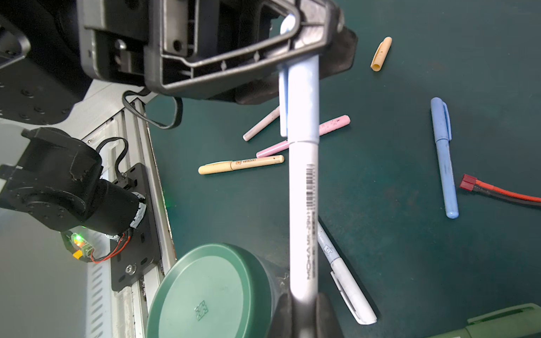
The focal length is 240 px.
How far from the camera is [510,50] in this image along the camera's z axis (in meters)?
0.255

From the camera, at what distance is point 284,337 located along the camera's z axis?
6.9 centimetres

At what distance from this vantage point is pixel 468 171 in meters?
0.216

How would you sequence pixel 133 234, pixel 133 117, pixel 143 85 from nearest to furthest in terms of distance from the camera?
pixel 143 85, pixel 133 234, pixel 133 117

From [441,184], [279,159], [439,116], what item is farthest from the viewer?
[279,159]

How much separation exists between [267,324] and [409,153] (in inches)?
8.66

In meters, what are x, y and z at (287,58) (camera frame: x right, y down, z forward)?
(0.007, -0.040, 0.093)

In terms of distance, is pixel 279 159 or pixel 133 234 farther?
pixel 133 234

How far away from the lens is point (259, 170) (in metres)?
0.342

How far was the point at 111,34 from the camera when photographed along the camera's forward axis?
4.37 inches

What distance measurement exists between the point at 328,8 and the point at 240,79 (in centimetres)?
4.4

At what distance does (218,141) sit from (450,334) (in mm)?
369

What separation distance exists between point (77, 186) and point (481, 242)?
16.73 inches

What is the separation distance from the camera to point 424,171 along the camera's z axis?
0.776 feet

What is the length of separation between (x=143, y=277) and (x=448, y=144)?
406 mm

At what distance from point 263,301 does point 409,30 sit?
1.328ft

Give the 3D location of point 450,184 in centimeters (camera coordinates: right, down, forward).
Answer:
(17.7, 1.4, 21.1)

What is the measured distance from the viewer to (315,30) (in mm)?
87

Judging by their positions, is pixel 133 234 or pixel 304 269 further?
pixel 133 234

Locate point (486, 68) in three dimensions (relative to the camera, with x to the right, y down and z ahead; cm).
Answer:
(26.5, -11.6, 25.8)

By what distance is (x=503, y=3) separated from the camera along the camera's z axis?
29.1cm

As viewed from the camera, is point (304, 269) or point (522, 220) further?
point (522, 220)

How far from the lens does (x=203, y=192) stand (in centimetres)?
36.9
